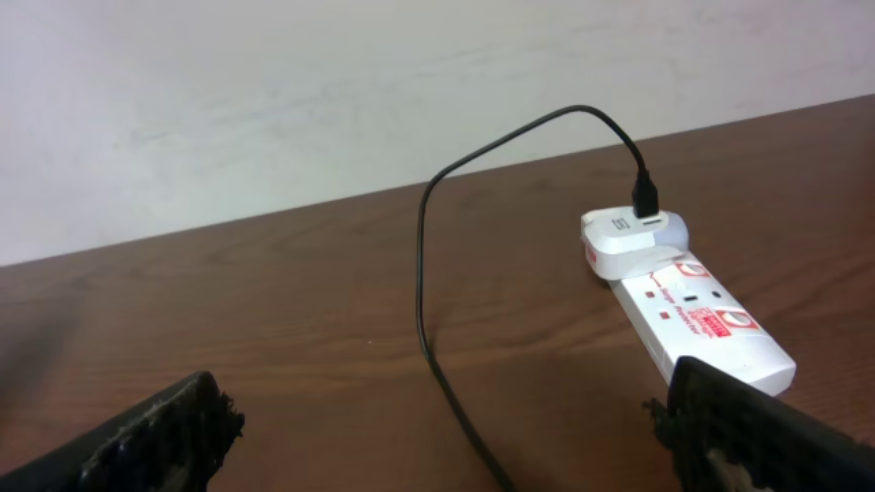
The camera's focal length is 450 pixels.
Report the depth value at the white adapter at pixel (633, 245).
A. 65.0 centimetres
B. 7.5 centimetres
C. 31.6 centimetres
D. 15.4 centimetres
C
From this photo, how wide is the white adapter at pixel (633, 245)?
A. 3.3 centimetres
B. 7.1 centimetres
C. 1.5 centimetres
B
